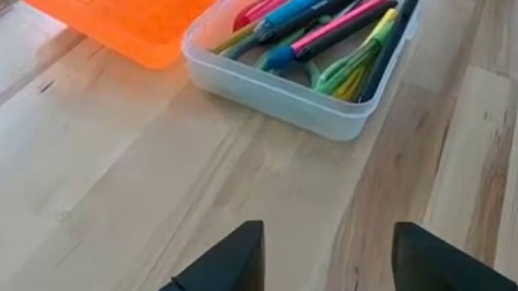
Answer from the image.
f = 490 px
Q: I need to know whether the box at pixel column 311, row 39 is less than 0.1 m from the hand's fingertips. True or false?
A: False
